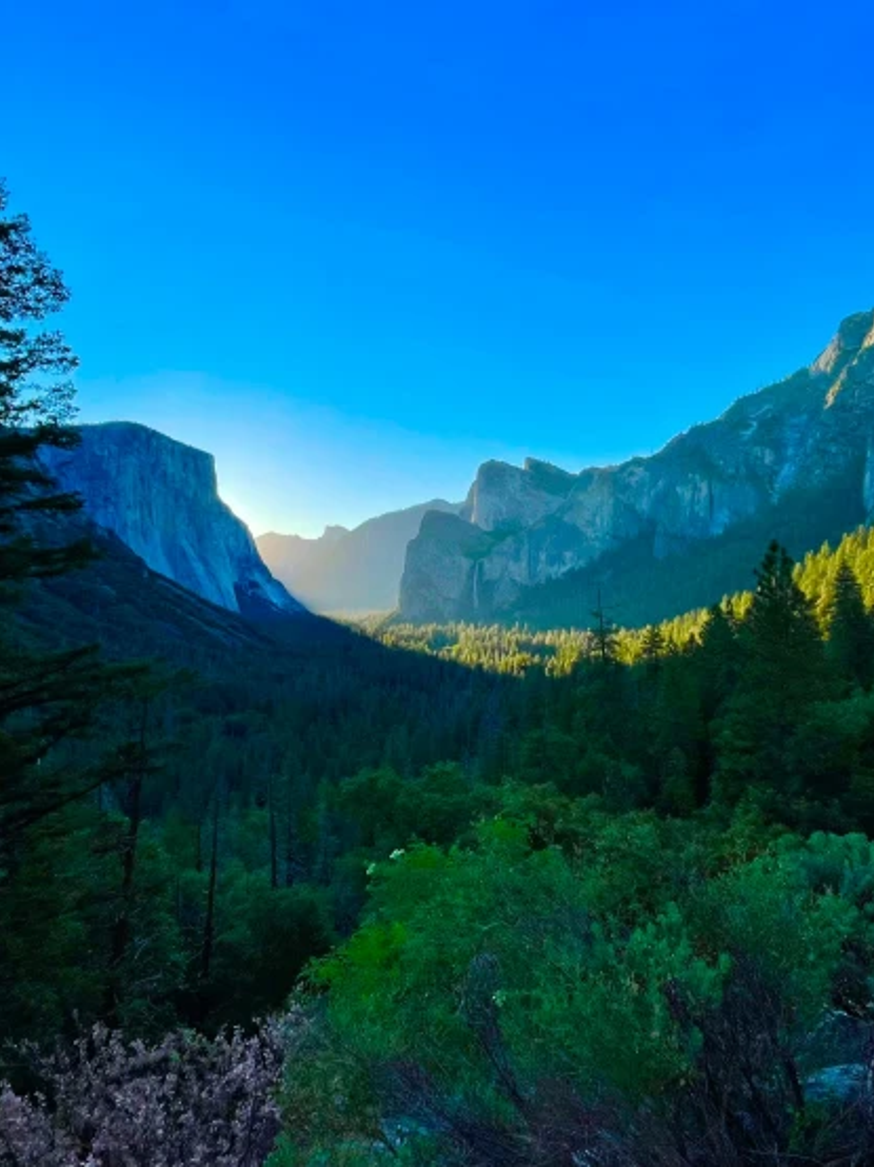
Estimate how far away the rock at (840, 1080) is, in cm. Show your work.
Opposite edges: (803, 1085), (868, 1080)
True size ≈ 36.4 cm
Apparent size = √((868 - 803)² + (1085 - 1080)²) = 65 px
Focal length ≈ 710 px
Depth = focal length · true size / apparent size = 710 · 36.4 / 65 = 397.6 cm
